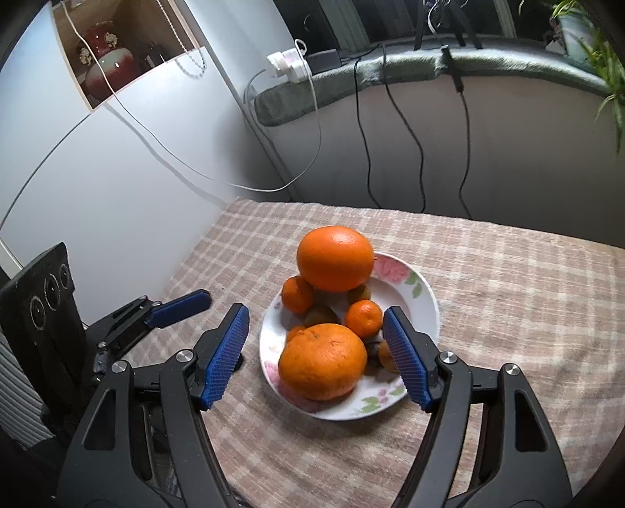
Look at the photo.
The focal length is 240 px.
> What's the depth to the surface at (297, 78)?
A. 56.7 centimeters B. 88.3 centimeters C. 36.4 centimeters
C
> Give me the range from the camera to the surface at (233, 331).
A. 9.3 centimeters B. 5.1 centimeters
A
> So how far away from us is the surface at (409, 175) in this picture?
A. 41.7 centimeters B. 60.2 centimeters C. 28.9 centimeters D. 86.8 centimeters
A
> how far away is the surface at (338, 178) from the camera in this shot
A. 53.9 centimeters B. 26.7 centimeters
A
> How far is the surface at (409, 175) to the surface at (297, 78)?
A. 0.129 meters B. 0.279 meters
B
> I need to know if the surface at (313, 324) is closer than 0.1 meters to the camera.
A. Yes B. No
B
